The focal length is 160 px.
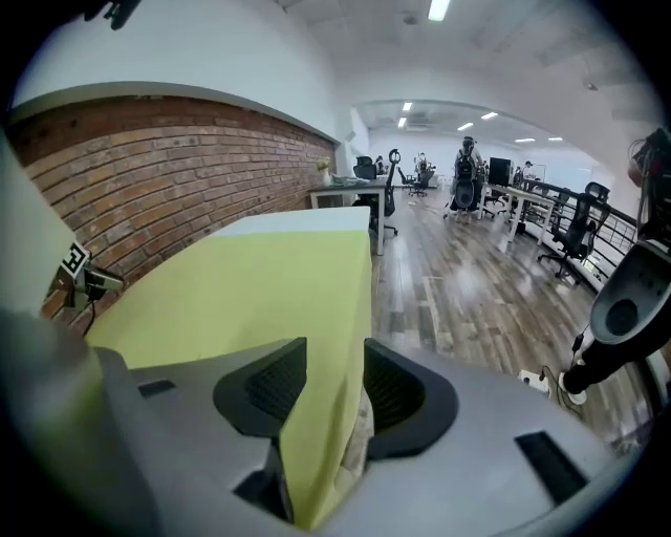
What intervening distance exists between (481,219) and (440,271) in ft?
8.398

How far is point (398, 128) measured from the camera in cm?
433.1

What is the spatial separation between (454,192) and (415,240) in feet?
4.550

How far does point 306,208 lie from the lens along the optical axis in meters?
1.680

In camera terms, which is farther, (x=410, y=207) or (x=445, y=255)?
(x=410, y=207)

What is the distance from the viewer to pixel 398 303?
1115 millimetres

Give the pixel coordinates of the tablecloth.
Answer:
(241, 283)

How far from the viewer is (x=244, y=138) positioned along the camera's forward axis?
2.546ft

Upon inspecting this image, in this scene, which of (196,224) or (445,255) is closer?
(196,224)

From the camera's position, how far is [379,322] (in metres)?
1.000

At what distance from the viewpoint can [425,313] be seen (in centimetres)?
100.2

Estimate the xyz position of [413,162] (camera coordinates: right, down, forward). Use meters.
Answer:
(2.846, -3.786, 4.885)

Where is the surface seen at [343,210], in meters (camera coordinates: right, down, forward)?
(0.026, -0.197, 0.551)

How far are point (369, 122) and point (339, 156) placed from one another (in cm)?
382.0

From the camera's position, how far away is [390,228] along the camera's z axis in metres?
2.213

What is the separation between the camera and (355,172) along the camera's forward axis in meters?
2.709

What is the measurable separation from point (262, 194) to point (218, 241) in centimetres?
79.6
